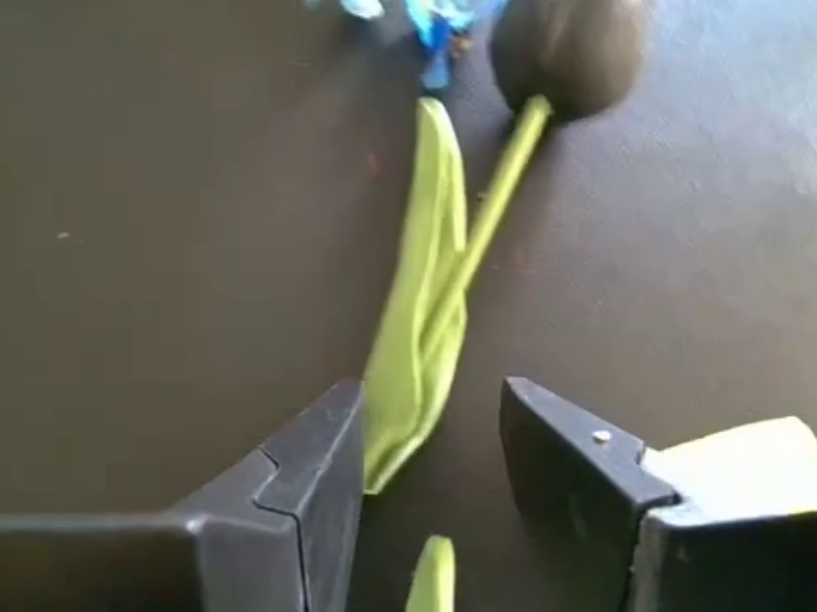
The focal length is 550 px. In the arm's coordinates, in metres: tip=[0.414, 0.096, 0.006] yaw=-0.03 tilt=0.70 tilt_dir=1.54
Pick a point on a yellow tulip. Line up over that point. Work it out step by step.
Yellow tulip: at (761, 468)
Spot straight below the gripper: (439, 403)
Error right in the image ≈ 0.068 m
Error up in the image ≈ -0.013 m
Image right, in the arm's axes = (cos(yaw), sin(yaw)) = (cos(-0.03), sin(-0.03)) = (1.000, -0.030)
Image up, in the arm's axes = (-sin(yaw), cos(yaw)) = (0.030, 1.000)
Move = error right × image right + error up × image up = 0.068 × (1.000, -0.030) + (-0.013) × (0.030, 1.000) = (0.068, -0.015) m
Target = tip + move = (0.414, 0.096) + (0.068, -0.015) = (0.482, 0.081) m
Distance to move = √(0.068² + (-0.015)²) = 0.070 m
Lined up before moving (within 0.02 m)? 0.070 ≥ 0.02, so no
